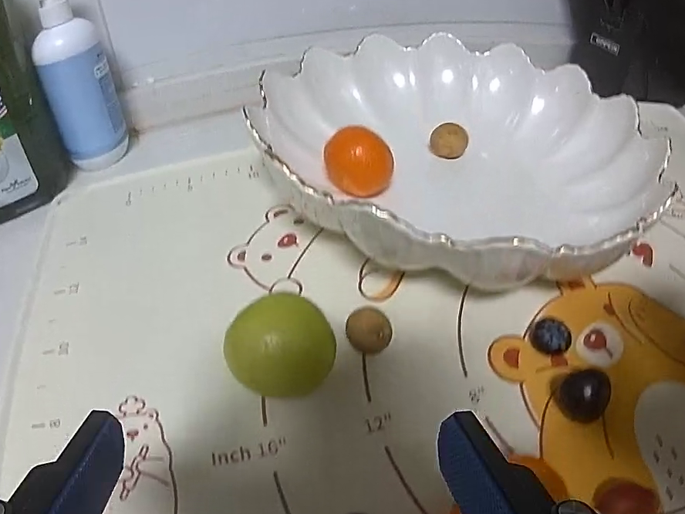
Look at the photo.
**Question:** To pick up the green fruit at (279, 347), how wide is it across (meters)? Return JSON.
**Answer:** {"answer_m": 0.046}

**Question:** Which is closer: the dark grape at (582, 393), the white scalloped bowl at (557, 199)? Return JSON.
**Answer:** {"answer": "dark grape"}

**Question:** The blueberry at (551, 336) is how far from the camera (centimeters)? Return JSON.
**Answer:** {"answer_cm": 20.9}

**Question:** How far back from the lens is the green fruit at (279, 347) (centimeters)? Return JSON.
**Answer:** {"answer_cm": 19.1}

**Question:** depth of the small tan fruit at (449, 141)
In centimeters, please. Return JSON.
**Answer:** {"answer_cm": 32.9}

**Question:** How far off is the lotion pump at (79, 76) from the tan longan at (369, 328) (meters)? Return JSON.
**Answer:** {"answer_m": 0.297}

